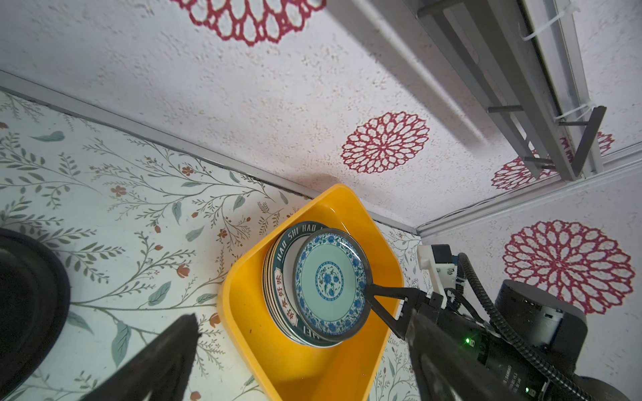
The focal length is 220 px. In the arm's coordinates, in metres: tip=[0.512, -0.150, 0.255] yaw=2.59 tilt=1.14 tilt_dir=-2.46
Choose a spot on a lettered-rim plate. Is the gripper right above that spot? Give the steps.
Lettered-rim plate: at (283, 277)
Spot straight below the gripper: (175, 343)
Gap right in the picture ≈ 0.114 m
Gap up in the picture ≈ 0.077 m
Picture right, in the arm's axes = (cos(yaw), sin(yaw)) = (cos(2.59), sin(2.59)) = (-0.852, 0.524)
Picture up, in the arm's axes = (-sin(yaw), cos(yaw)) = (-0.524, -0.852)
Move = gap right * picture right + gap up * picture up = 0.114 * (-0.852, 0.524) + 0.077 * (-0.524, -0.852) = (-0.137, -0.006) m
Goal = tip + move = (0.512, -0.150) + (-0.137, -0.006) = (0.375, -0.156) m
Length of the move = sqrt((-0.137)^2 + (-0.006)^2) = 0.137 m
Lined up (within 0.02 m)? 0.137 >= 0.02, so no
